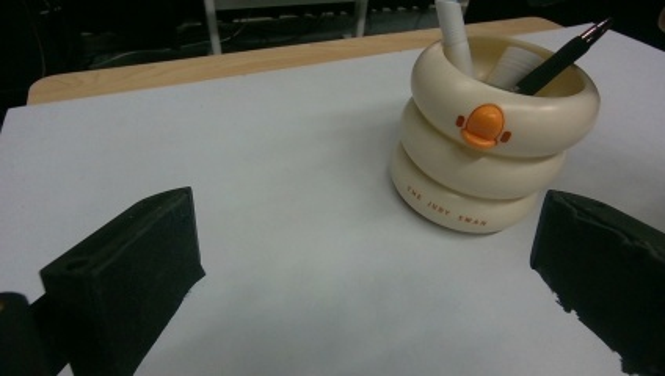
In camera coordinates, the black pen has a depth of 19 centimeters.
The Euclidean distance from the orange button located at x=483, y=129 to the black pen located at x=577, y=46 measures 8 centimeters.
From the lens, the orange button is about 16 centimeters away.
